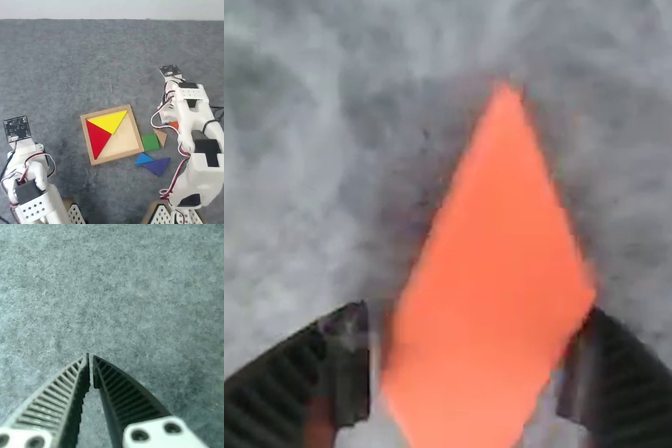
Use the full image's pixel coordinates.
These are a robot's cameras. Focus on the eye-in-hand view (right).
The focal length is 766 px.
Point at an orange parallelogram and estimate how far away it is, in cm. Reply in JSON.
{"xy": [488, 295], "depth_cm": 10.6}
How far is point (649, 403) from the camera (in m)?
0.101
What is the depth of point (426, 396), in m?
0.113
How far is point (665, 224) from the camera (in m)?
0.114
